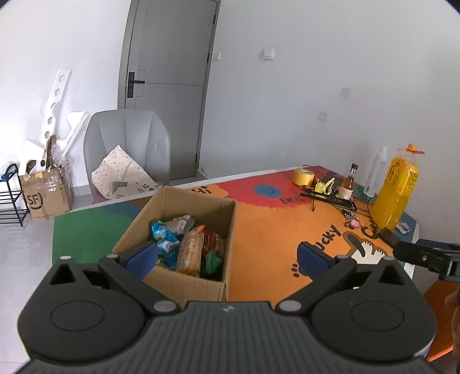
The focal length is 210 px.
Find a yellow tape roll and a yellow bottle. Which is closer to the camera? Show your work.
Yellow tape roll: pixel (304, 177), depth ~ 77.2 cm
Yellow bottle: pixel (401, 177), depth ~ 50.2 cm
Depths: 50.2 < 77.2
Closer: yellow bottle
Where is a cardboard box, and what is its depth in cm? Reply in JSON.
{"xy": [170, 203], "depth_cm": 43.4}
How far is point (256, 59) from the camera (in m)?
1.384
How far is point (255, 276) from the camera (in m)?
0.381
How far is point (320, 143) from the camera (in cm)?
112.4
